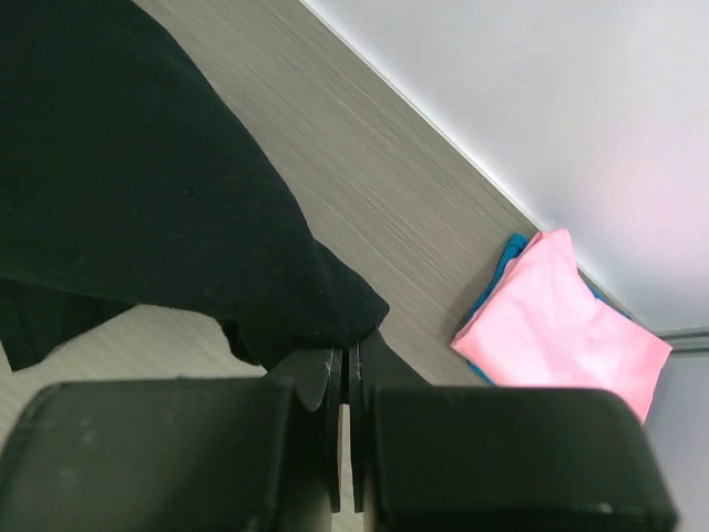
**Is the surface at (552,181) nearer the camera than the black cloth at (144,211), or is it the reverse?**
It's the black cloth at (144,211).

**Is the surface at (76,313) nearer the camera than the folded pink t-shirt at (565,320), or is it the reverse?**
It's the surface at (76,313).

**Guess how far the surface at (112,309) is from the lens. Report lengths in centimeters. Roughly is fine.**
About 43 centimeters.

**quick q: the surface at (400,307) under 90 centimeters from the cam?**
Yep.

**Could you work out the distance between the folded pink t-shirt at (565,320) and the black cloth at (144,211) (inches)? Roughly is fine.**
About 20 inches apart.

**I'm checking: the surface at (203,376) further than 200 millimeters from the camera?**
Yep.

